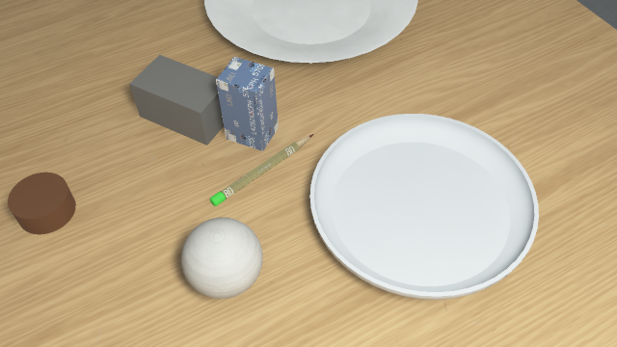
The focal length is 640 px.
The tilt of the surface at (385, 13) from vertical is 69 deg.
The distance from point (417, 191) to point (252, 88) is 15.4cm.
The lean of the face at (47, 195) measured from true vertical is 90 deg.
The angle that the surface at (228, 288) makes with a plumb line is 8 deg.
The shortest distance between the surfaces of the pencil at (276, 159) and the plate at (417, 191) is 3.2cm.
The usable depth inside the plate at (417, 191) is 1.7cm.
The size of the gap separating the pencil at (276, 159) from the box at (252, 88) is 1.3cm.
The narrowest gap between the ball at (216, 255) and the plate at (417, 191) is 4.4cm.
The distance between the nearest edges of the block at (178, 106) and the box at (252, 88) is 0.8cm.
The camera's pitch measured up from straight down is 39 deg.
